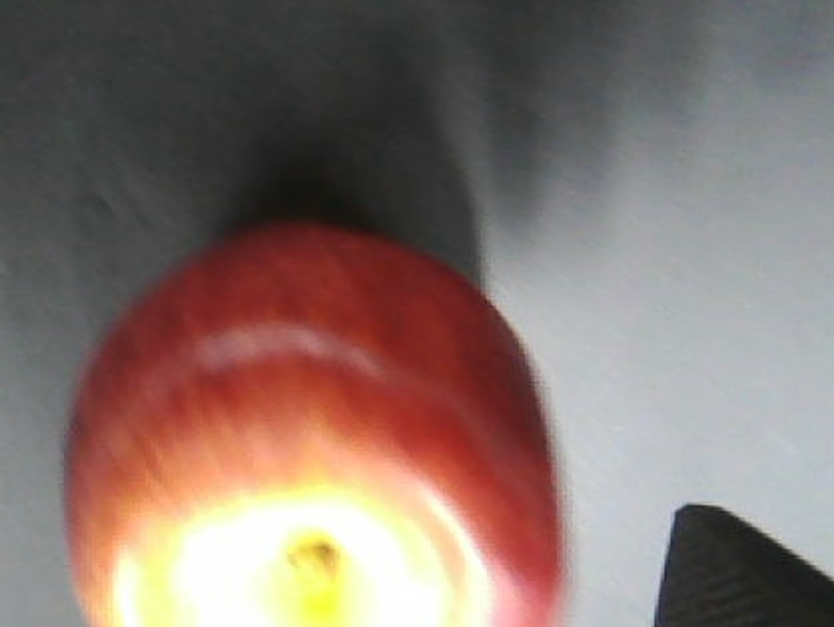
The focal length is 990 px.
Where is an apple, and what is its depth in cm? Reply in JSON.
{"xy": [316, 536], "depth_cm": 12.5}
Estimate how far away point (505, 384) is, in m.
0.131
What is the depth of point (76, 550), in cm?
13.7
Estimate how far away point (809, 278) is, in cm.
18.5
